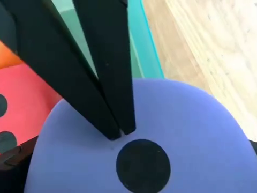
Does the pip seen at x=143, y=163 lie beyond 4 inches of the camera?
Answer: no
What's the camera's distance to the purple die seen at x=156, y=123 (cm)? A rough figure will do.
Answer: around 7 centimetres
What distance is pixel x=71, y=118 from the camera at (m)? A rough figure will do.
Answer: around 0.07 metres
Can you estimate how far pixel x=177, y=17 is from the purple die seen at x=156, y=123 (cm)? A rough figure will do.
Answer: around 18 centimetres
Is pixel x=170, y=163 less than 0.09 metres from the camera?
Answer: yes
